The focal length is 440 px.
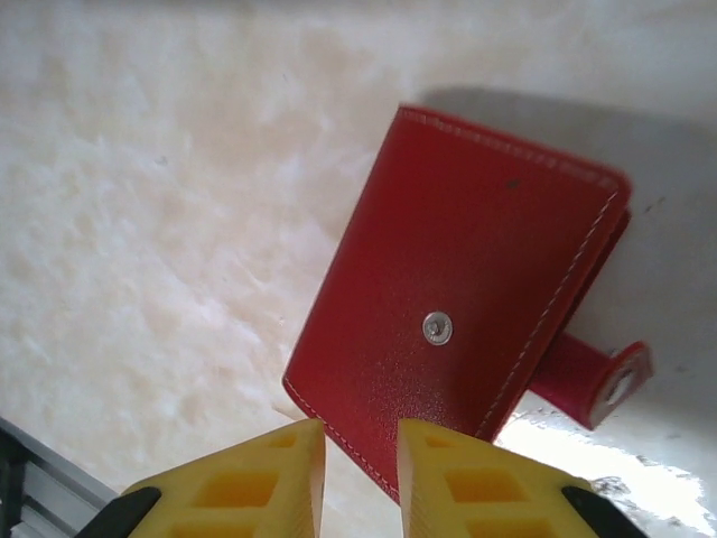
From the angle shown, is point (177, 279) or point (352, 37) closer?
point (352, 37)

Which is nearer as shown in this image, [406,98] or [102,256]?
[406,98]

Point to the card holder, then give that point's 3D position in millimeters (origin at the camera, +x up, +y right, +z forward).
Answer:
(471, 257), at (4, 30, 117)

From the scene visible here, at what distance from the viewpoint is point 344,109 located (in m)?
0.161

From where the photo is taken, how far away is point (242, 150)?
18.1 centimetres

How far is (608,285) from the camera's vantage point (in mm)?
129

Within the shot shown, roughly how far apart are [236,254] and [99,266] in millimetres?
91

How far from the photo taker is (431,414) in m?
0.120

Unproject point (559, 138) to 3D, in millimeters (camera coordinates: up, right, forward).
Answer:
(41, 60, 131)

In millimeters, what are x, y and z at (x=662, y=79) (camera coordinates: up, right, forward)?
(53, 83, 119)

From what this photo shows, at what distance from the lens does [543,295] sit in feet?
0.346

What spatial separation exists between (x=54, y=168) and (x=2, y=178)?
50 millimetres

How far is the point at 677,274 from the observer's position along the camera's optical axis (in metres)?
0.121

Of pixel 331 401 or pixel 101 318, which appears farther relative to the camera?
pixel 101 318

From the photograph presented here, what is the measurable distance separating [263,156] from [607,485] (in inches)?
6.52

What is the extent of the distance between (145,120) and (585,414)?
0.211m

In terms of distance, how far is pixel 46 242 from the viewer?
24.3cm

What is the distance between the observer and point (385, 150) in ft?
0.454
